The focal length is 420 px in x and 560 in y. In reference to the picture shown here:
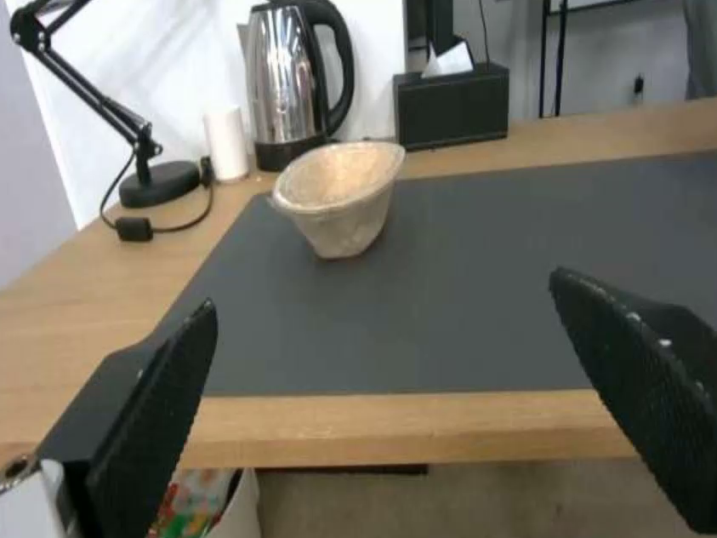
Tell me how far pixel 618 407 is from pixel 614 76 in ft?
10.133

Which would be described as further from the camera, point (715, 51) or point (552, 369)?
point (715, 51)

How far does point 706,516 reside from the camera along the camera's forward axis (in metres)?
0.076

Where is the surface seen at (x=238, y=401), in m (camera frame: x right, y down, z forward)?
(-0.089, 0.074, 0.307)

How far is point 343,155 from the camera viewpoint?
0.565 m

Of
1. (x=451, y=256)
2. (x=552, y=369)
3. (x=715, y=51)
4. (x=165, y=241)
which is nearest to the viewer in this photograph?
(x=552, y=369)

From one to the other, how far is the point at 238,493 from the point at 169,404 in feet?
3.161

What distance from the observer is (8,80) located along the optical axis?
835mm

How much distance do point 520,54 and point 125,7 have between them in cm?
245.8

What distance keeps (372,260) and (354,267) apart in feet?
0.073

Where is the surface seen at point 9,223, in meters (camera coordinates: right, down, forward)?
(-0.732, -0.072, 0.844)

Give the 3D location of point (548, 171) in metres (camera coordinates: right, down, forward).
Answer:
(0.274, -0.106, 0.606)

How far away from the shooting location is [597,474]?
1199 mm

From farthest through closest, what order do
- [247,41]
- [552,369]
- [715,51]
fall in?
[715,51] → [247,41] → [552,369]

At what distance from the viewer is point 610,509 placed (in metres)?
1.119

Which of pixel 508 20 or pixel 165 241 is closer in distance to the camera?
pixel 165 241

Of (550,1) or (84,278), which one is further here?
(550,1)

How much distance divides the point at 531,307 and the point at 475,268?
7.6 cm

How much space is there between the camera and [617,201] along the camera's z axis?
1.628 feet

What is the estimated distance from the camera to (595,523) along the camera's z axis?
1.096 meters

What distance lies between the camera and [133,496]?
7.9 centimetres

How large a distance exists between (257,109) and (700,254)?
2.157ft

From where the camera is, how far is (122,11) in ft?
2.771
